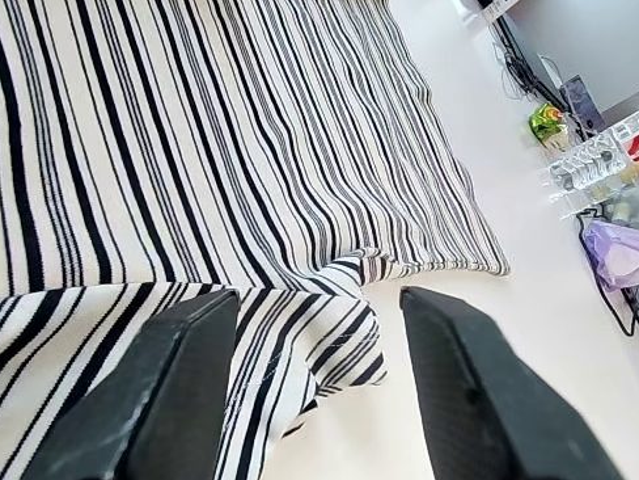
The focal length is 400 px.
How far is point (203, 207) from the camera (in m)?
0.155
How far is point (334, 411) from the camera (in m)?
0.159
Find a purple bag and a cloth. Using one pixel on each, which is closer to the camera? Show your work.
Purple bag: at (629, 256), depth ~ 59.6 cm
Cloth: at (157, 120), depth ~ 15.7 cm
Comparison: 15.7 < 59.6
Closer: cloth
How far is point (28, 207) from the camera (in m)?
0.112
